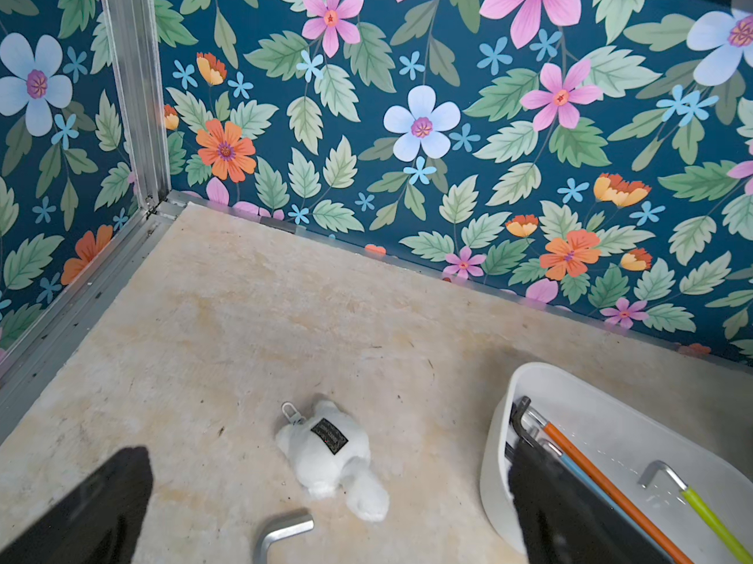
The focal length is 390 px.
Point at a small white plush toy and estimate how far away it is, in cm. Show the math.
Pixel: (323, 442)
Endpoints: (299, 482), (368, 441)
Size in pixels = sqrt((368 - 299)^2 + (482 - 441)^2) = 80 px
Actual size ≈ 6.5 cm
Depth = focal length * actual size / size in pixels = 390 * 6.5 / 80 = 31.7 cm
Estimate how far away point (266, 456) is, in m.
0.349
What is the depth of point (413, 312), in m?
0.507
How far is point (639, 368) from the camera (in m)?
0.523
